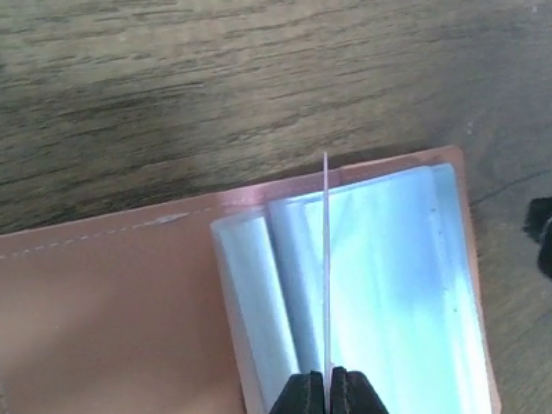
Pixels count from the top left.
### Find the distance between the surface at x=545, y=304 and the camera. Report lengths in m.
Approximately 0.229 metres.

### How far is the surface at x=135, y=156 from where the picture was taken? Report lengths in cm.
Approximately 13.3 centimetres.

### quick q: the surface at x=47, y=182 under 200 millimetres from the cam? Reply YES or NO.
YES

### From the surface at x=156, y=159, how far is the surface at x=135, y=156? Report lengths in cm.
About 0.5 centimetres, straight-line.

